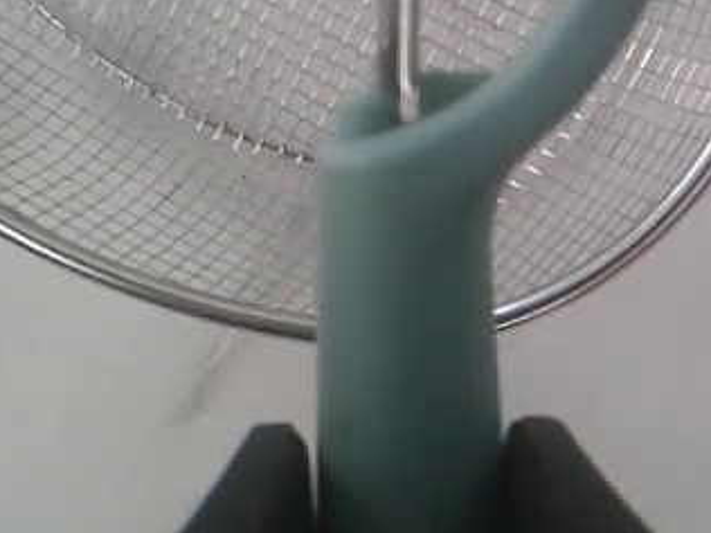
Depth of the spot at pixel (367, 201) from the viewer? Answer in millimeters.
103
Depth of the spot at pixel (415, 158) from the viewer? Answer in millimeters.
103
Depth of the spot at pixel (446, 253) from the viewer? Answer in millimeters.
103
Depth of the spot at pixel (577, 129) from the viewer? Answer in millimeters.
317
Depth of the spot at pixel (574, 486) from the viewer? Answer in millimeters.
97
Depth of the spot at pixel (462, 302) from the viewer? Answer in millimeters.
104
